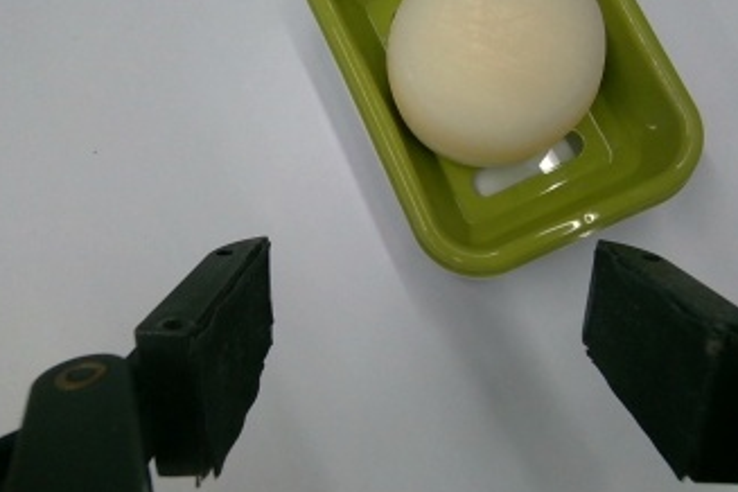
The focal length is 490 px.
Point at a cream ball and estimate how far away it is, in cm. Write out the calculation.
Pixel: (495, 57)
Edges: (387, 65), (603, 65)
Apparent span = 603 - 387 = 216 px
Real span: about 6.4 cm
Distance = focal length * real span / apparent span = 490 * 6.4 / 216 = 14.5 cm
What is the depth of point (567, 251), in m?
0.177
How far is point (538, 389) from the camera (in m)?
0.173
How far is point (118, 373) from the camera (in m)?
0.066
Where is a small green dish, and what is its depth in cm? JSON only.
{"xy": [635, 154], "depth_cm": 16.6}
